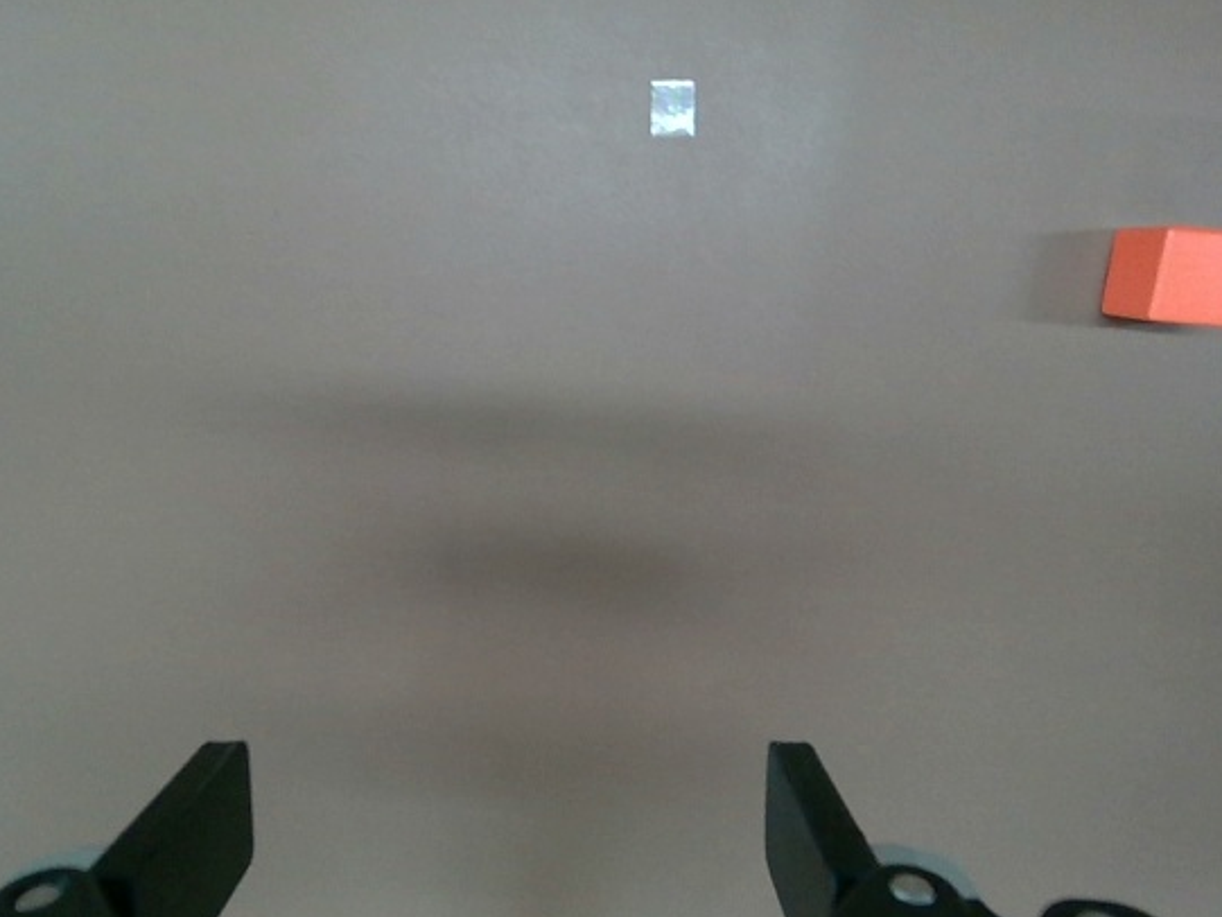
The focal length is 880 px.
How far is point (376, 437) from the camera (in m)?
0.532
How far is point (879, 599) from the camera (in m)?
0.546
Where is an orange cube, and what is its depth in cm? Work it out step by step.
Pixel: (1184, 274)
Edges: (1176, 321), (1186, 227)
Size in pixels = √((1186 − 1176)² + (321 − 227)²) = 95 px
True size ≈ 4.9 cm
Distance = focal length × true size / size in pixels = 880 × 4.9 / 95 = 45.4 cm
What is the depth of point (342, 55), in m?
0.485
